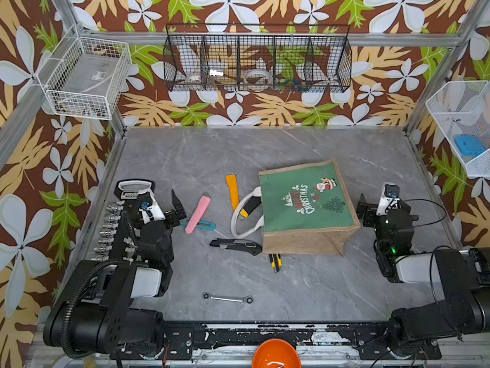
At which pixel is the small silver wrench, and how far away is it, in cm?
(249, 300), 81.9 cm
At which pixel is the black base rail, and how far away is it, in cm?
(363, 341), 75.3 cm
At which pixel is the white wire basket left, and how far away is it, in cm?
(83, 77), 86.5 cm
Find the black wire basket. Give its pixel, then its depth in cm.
(219, 58), 101.2 cm
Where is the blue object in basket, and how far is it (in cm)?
(469, 145), 81.5 cm
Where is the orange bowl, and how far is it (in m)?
(276, 366), 0.716 m
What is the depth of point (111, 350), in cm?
44.4
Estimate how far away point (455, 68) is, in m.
1.00
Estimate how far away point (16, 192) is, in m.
0.70
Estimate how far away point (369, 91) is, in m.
1.13
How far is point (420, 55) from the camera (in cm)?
101.5
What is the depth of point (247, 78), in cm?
98.1
